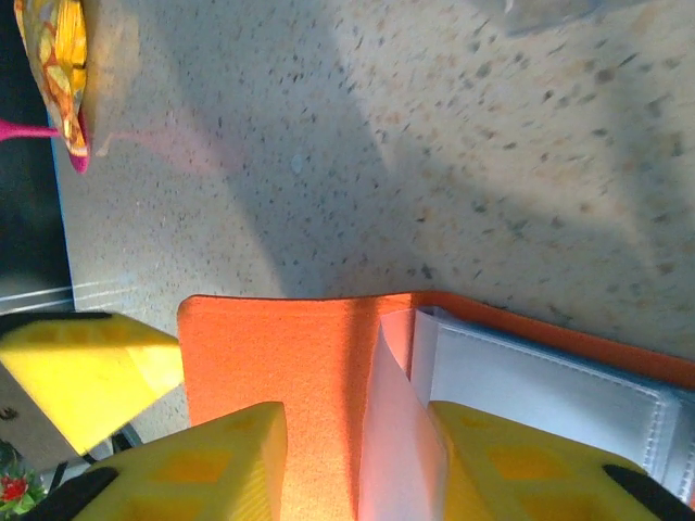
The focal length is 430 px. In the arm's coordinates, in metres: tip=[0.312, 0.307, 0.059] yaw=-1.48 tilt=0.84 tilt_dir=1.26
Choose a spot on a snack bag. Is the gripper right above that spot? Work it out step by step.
Snack bag: pixel (51, 24)
Spot straight below the gripper: (454, 370)
Gap right in the image: about -0.321 m
Gap up in the image: about 0.174 m
Image right, in the arm's axes = (cos(yaw), sin(yaw)) = (cos(-1.48), sin(-1.48)) = (0.091, -0.996)
Image up, in the arm's axes = (-sin(yaw), cos(yaw)) = (0.996, 0.091)
Move = gap right * image right + gap up * image up = -0.321 * (0.091, -0.996) + 0.174 * (0.996, 0.091) = (0.144, 0.336) m
Target = tip + move = (0.312, 0.307) + (0.144, 0.336) = (0.456, 0.643) m
Length of the move = sqrt(0.144^2 + 0.336^2) = 0.366 m
Lined up (within 0.02 m)? 0.366 >= 0.02, so no
